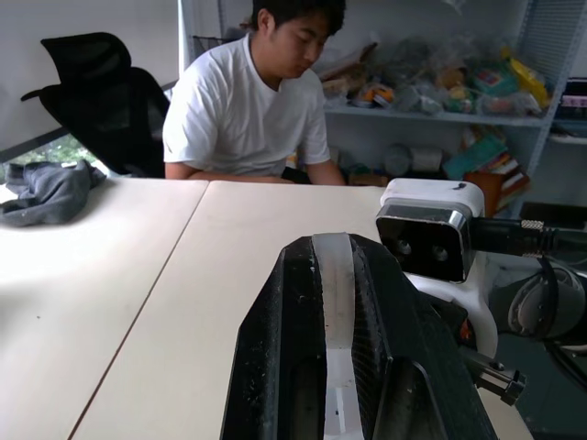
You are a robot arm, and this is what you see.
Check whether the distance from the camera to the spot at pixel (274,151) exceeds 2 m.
No
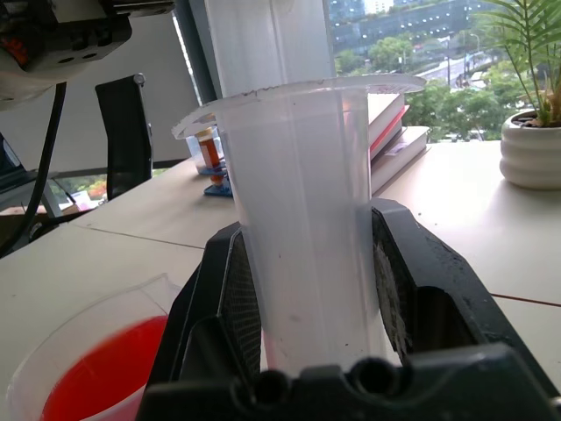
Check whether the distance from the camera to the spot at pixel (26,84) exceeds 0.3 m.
No
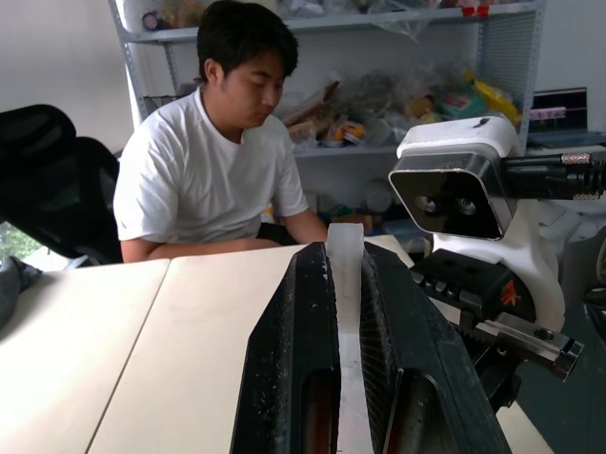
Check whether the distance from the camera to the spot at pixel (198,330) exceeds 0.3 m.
Yes
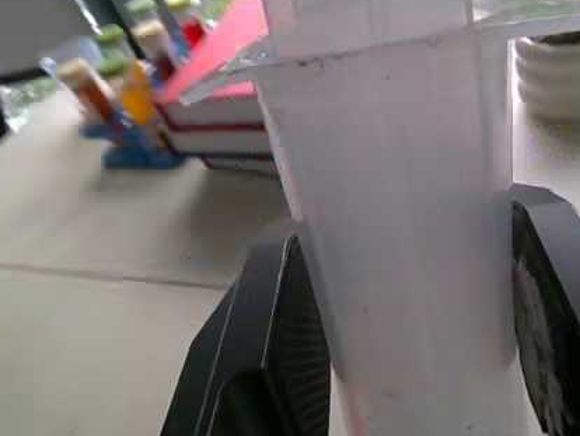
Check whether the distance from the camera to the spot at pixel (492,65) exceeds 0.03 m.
Yes
